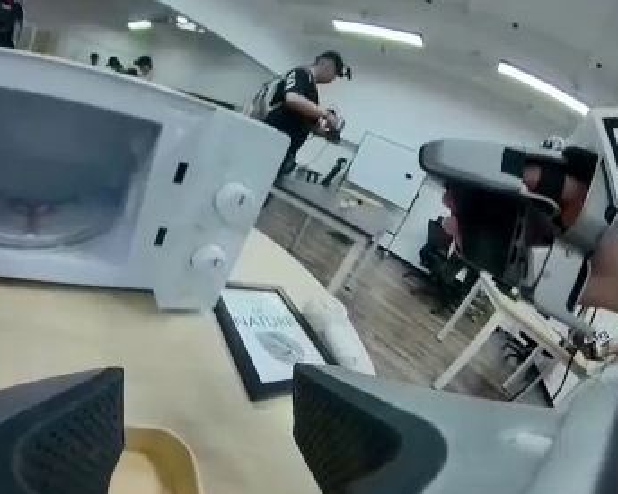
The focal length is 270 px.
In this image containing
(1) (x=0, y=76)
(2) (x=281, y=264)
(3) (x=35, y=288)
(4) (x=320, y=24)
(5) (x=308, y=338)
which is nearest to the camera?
(1) (x=0, y=76)

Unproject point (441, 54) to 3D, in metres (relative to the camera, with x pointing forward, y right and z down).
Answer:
(3.673, 2.178, -2.764)

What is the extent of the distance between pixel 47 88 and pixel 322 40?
581.5 cm

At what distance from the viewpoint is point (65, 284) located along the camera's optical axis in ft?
0.78

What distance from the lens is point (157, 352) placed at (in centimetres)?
25.5

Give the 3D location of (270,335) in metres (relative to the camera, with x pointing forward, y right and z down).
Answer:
(0.380, -0.050, 0.126)

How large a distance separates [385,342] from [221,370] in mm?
2176

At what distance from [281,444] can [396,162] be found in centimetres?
477.3

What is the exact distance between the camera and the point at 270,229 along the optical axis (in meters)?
3.38

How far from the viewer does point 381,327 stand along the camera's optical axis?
95.85 inches

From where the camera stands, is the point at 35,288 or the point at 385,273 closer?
the point at 35,288

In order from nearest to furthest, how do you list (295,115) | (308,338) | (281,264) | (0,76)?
(0,76) → (308,338) → (281,264) → (295,115)

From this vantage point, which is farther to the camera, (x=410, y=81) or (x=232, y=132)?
(x=410, y=81)

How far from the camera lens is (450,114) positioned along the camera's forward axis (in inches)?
165.10

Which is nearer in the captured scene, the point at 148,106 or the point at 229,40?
the point at 148,106

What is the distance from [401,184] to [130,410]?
15.731 feet

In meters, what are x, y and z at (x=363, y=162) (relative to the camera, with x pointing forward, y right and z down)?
(4.703, 0.971, -1.411)

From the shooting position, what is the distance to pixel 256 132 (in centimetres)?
24.1

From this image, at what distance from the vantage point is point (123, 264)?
0.26m

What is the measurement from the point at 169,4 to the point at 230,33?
1.11 metres

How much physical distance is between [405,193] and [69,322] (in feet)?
15.68

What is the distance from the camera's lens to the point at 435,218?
453.3 centimetres

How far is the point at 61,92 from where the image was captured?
0.14 m
